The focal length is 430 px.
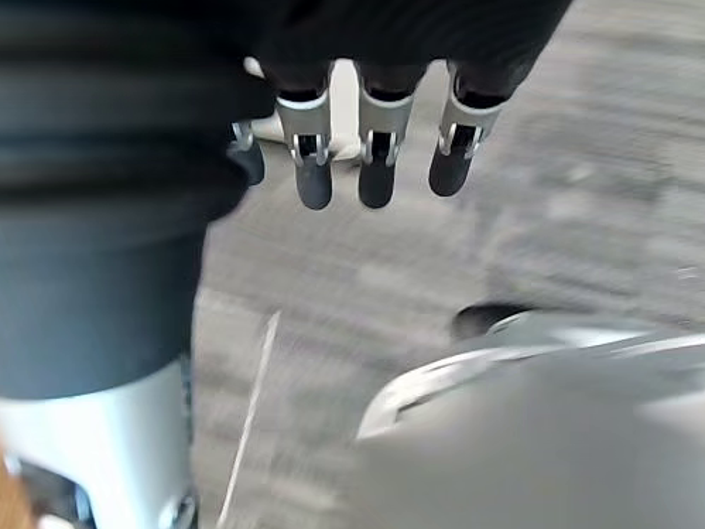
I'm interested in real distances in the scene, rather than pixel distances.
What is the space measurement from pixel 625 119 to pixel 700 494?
517 mm

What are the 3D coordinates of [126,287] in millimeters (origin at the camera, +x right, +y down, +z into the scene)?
(-33, 3, 62)

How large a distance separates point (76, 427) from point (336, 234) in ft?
1.724

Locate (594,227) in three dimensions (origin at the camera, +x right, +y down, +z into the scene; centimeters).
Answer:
(29.4, -4.4, 52.8)

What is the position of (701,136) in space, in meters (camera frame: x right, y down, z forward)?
(0.417, -0.151, 0.526)

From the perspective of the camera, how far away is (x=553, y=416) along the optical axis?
195 millimetres

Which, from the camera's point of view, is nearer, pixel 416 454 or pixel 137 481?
pixel 137 481

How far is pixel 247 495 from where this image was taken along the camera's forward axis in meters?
0.551

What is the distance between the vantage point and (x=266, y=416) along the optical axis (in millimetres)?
563

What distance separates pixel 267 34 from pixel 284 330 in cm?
53.7

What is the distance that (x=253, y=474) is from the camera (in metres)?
0.555

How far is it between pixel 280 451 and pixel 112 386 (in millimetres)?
540

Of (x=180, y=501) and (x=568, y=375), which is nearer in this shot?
(x=180, y=501)

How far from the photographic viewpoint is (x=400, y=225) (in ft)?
1.887

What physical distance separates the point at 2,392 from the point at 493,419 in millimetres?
194

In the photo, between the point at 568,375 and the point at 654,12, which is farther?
the point at 654,12

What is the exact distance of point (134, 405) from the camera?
0.071 metres

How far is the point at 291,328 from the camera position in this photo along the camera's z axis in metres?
0.576

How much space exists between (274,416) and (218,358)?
114 mm

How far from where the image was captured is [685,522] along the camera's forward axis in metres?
0.141

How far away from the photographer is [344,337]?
56.2cm

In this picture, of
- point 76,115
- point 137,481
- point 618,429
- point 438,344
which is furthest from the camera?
point 438,344

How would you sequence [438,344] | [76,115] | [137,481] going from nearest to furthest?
[76,115] < [137,481] < [438,344]
